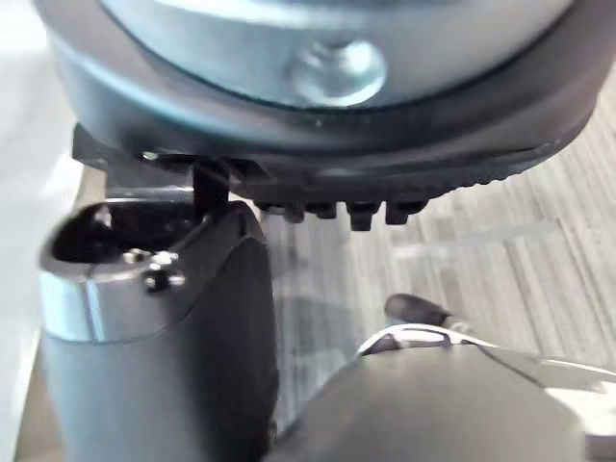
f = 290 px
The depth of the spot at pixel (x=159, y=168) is 57 mm.
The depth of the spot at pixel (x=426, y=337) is 229 mm.
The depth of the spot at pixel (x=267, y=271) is 71 mm.
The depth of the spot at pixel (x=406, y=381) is 130 mm.
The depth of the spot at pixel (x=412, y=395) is 119 mm.
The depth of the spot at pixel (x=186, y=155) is 57 mm.
